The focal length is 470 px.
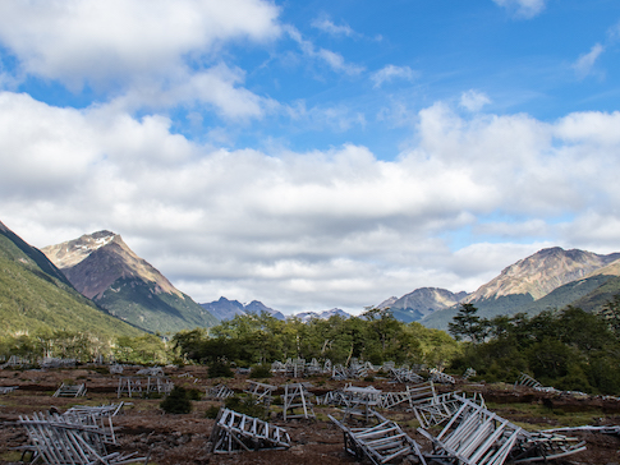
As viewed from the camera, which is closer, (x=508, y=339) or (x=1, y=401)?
(x=1, y=401)

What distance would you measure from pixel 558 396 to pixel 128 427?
3216 cm

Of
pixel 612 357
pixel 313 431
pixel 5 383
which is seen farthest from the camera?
pixel 612 357

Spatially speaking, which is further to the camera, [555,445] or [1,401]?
[1,401]

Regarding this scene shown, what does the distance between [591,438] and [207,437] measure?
17879 millimetres

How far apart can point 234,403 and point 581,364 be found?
145 feet

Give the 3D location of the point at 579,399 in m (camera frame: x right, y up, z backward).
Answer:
(19.80, -12.51, -36.49)

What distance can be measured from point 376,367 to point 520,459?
2425 inches

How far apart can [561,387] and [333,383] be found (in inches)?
888

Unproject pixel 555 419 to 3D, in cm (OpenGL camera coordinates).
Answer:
(1454, -1133, -2927)

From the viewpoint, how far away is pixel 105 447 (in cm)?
1745

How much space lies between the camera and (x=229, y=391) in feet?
130

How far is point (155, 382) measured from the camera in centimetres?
4462

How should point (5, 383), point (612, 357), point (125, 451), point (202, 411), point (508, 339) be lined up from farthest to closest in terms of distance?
point (508, 339) > point (612, 357) > point (5, 383) > point (202, 411) > point (125, 451)

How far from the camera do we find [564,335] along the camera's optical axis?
221ft

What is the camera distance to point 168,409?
30559mm

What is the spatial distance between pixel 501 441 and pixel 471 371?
1916 inches

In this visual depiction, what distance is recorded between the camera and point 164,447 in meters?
19.6

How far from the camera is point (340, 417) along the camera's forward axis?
29858 mm

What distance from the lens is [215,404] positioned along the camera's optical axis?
34971 millimetres

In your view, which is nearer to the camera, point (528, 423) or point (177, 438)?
point (177, 438)

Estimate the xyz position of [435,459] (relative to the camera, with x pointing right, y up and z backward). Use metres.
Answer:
(4.66, -8.64, -17.95)

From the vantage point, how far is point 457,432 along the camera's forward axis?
17.9m
